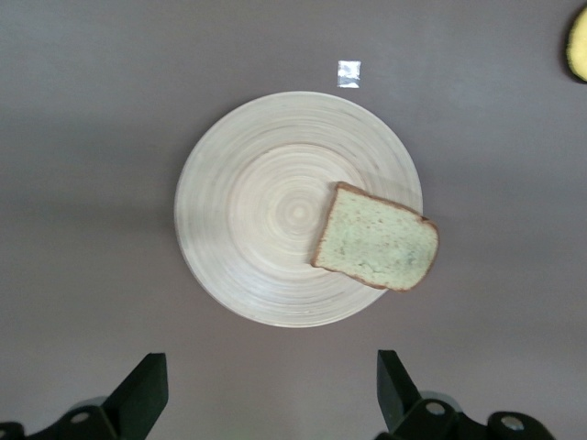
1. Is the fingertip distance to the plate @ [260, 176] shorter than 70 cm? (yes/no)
yes
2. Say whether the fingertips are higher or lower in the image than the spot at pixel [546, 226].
lower
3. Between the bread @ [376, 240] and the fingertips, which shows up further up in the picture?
the bread @ [376, 240]
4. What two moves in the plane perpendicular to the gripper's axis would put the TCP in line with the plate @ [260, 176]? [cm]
left 3.5 cm, up 9.7 cm
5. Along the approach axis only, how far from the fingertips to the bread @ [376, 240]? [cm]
~28.3 cm
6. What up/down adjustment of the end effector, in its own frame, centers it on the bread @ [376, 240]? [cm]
up 1.7 cm
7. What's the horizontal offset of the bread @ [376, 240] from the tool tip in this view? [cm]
right 11.0 cm
